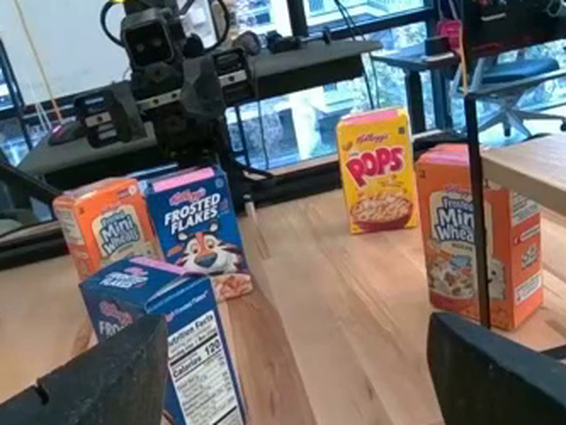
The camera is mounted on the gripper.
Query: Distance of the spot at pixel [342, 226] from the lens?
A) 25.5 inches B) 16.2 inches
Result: A) 25.5 inches
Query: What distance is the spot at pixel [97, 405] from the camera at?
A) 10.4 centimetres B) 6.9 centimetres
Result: B) 6.9 centimetres
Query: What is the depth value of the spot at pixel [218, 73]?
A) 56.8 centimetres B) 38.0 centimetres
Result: A) 56.8 centimetres
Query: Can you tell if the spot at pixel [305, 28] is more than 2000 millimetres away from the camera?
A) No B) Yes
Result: A) No
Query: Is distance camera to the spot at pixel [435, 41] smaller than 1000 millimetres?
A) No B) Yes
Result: A) No
